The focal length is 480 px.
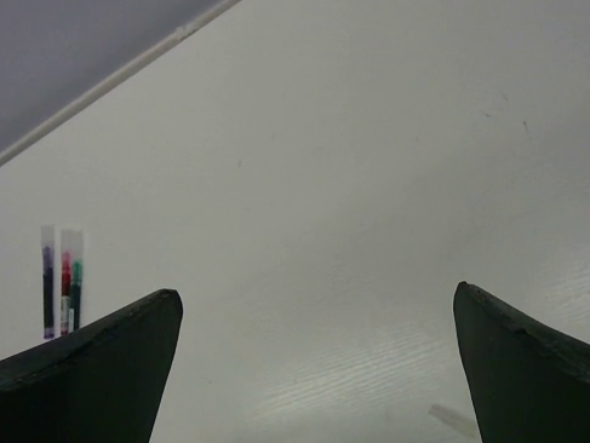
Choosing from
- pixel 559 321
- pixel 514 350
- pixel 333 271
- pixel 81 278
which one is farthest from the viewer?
pixel 81 278

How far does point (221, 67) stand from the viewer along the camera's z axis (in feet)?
1.76

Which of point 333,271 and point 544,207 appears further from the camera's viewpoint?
point 333,271

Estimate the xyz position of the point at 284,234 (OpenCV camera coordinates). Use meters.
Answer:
(-0.009, 0.012, 0.438)

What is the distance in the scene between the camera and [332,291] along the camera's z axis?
15.71 inches

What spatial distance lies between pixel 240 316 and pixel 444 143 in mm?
234

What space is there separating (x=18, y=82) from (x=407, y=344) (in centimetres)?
56.9

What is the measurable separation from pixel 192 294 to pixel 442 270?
0.24 metres

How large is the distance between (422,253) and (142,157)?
0.35m

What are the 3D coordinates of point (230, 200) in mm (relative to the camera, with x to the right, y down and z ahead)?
(-63, -21, 480)

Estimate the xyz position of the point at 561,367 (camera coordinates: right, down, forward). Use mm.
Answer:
(47, 26, 79)

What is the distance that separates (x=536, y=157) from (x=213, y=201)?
0.30 m

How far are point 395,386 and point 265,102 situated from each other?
30.0 cm

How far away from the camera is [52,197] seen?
62.5 centimetres

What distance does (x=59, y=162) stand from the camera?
2.087 feet

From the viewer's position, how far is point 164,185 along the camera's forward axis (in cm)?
53.2

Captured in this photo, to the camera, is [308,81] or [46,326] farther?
[46,326]

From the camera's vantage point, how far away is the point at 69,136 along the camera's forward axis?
0.64 metres

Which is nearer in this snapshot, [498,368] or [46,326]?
[498,368]

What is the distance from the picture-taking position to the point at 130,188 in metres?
0.56

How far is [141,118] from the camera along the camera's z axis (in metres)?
0.58

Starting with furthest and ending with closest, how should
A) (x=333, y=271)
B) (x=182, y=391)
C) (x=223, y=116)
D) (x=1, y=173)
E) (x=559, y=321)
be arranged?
(x=1, y=173) > (x=223, y=116) > (x=182, y=391) > (x=333, y=271) > (x=559, y=321)

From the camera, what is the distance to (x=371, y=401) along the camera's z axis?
35.9 centimetres
